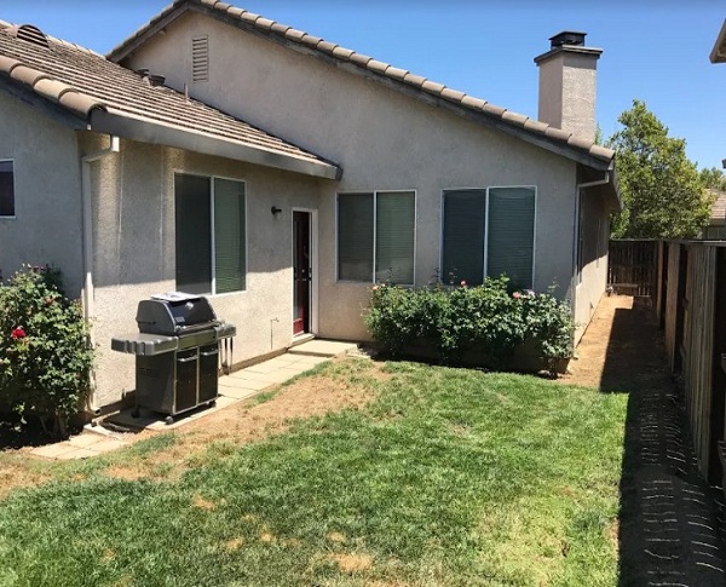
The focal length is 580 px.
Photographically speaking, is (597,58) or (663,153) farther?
(663,153)

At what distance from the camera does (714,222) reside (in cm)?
2914

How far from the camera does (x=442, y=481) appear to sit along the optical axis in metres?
4.79

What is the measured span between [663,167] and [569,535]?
29.1 m

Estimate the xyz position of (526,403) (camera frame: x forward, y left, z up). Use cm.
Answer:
(722, -206, -138)

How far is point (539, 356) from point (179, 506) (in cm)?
639

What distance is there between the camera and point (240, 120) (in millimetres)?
11242

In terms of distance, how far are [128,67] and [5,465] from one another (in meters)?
9.86

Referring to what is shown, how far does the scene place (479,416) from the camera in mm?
6629

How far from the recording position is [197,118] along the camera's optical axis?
29.0 feet

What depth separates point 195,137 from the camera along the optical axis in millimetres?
7184

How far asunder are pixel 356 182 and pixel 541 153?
327cm

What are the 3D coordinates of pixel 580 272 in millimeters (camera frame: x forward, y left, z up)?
(10898, -4115, 390)

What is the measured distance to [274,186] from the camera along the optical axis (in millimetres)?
9500

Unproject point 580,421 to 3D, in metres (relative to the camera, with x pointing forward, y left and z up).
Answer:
(6.50, -2.46, -1.45)

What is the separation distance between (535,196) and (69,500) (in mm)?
7687

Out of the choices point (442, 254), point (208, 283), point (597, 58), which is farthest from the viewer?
point (597, 58)

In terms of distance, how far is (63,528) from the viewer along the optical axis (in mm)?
3914

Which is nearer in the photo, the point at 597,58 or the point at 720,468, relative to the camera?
the point at 720,468

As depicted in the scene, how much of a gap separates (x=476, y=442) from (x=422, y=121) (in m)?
6.08

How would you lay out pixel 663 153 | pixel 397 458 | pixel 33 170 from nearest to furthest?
1. pixel 397 458
2. pixel 33 170
3. pixel 663 153

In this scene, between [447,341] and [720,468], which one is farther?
[447,341]

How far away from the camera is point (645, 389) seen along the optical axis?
314 inches
